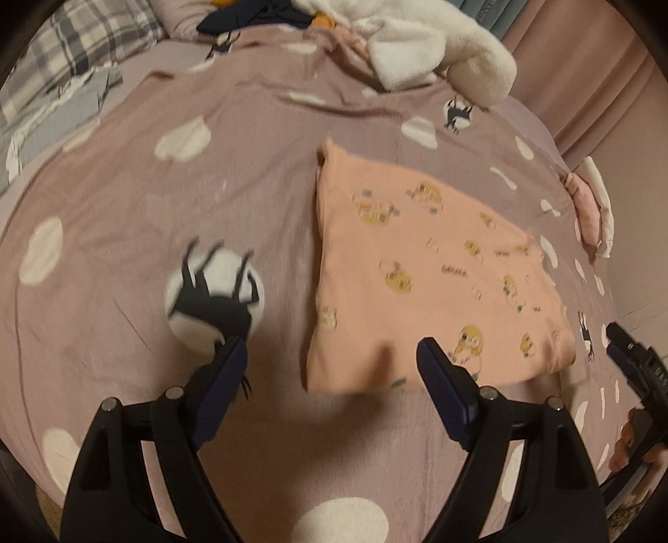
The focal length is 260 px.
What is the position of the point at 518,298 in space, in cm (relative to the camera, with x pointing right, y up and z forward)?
(22.0, -3.0, 24.9)

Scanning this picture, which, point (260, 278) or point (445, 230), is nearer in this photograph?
point (260, 278)

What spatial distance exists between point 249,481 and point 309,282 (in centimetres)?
14.0

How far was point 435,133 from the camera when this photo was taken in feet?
1.175

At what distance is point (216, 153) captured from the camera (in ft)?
0.679

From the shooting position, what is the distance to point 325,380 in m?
0.147

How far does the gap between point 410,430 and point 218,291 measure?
161 mm

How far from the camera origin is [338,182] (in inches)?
9.09

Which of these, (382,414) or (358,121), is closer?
(382,414)

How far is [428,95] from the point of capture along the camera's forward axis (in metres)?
0.379

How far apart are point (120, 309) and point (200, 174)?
0.130m

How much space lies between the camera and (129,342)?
119mm

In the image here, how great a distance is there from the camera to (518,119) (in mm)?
632

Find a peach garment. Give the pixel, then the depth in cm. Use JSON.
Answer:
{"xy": [434, 267], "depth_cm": 20.8}

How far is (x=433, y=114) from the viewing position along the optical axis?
15.52 inches

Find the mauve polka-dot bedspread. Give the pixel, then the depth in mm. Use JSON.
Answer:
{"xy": [166, 208], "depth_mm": 167}

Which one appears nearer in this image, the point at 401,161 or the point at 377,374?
the point at 377,374

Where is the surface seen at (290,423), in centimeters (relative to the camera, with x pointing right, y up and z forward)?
(-2.6, -8.9, 13.2)

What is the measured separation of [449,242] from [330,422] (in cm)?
19.4
